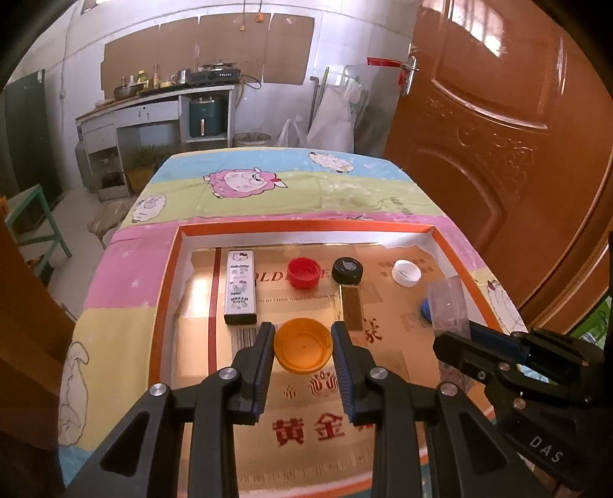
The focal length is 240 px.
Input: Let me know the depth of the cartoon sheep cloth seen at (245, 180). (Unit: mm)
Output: It's 350 millimetres away.
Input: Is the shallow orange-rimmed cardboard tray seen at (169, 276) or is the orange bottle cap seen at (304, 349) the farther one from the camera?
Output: The shallow orange-rimmed cardboard tray is further away.
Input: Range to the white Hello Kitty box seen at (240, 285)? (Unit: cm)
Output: It's roughly 18.7 centimetres from the lens.
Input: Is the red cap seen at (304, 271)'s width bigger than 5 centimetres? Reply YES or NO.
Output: NO
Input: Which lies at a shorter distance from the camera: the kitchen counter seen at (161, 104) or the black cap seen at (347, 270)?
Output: The nearer one is the black cap.
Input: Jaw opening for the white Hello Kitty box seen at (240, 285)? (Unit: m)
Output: Around 0.024 metres across.
